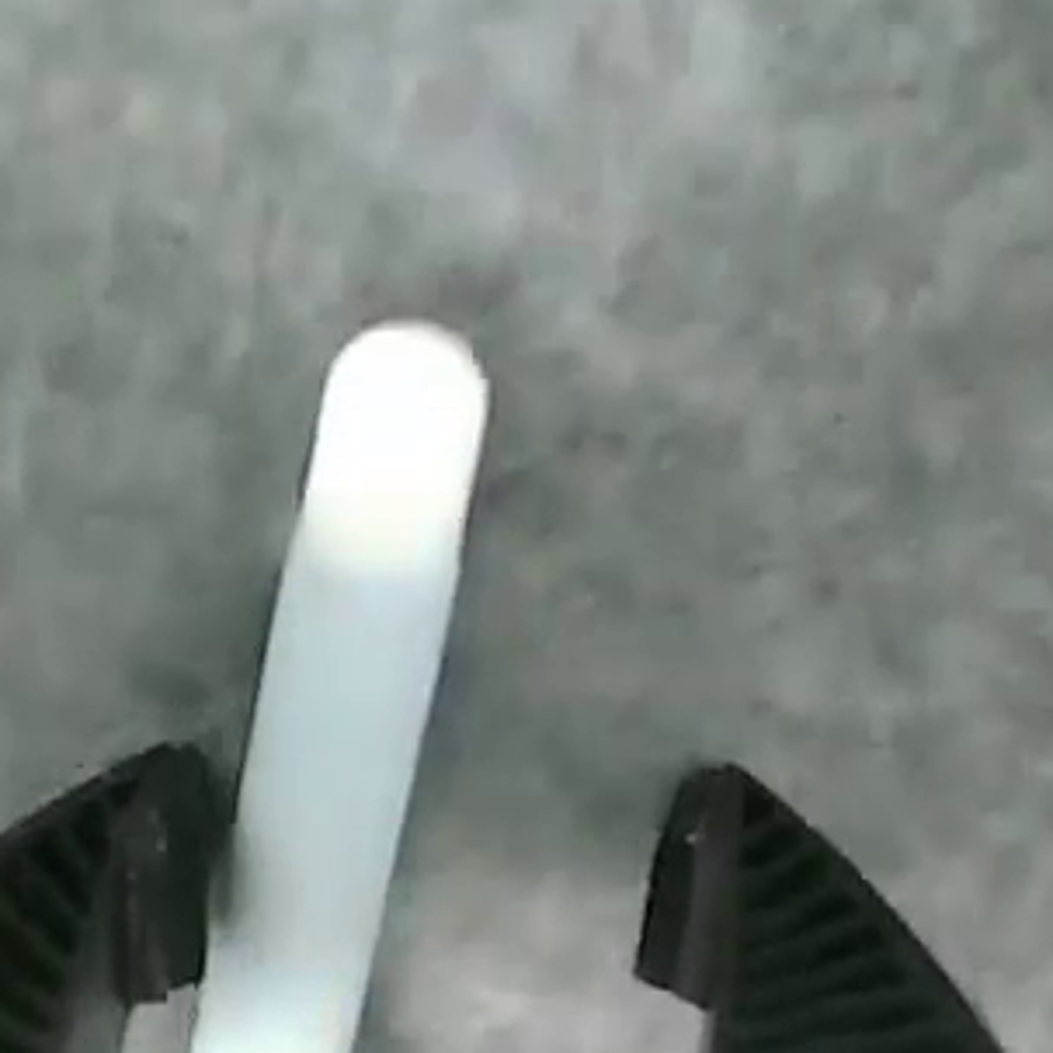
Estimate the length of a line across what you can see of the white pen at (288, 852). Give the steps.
Physical span ≈ 1.3 cm
Edges: (231, 842), (392, 871)
Apparent span = √((392 - 231)² + (871 - 842)²) = 164 px
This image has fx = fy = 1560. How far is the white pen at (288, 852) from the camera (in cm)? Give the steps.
Depth = focal length × physical span / apparent span = 1560 × 1.3 / 164 = 12.4 cm
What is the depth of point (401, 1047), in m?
0.133
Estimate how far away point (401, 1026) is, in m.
0.132
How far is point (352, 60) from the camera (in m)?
0.115
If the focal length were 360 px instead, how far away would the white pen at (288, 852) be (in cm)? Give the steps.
Depth = focal length × physical span / apparent span = 360 × 1.3 / 164 = 2.9 cm
